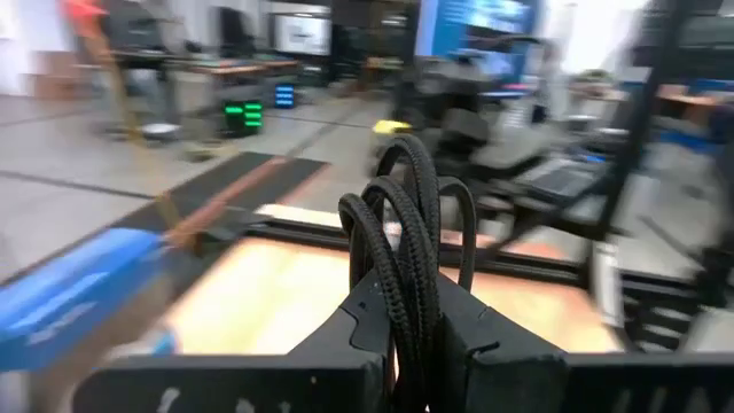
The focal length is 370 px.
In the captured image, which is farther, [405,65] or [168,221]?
[168,221]

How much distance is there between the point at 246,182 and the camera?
3.348 meters

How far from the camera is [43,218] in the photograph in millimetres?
2480

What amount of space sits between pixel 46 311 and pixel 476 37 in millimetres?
1243

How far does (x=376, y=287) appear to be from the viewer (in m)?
0.081

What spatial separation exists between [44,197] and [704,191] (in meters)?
6.444

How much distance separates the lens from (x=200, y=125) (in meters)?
4.532

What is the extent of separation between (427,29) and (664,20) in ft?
1.955

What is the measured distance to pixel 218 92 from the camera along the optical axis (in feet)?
14.914

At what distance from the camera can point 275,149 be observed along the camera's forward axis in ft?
14.231

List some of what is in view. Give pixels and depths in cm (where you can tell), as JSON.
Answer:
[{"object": "black coil", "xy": [403, 301], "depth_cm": 7.5}, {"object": "black coiled USB-C cable", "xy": [403, 230]}]

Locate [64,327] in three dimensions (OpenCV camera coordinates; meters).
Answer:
(-0.268, 0.103, 0.323)

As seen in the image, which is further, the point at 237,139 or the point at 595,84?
the point at 595,84

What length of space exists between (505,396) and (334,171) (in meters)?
3.800

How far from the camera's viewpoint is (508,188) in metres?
1.050

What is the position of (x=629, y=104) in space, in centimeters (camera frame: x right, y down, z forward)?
(44.6, -18.1, 63.3)

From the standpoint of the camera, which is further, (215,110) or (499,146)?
(215,110)

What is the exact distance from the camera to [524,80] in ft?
4.891
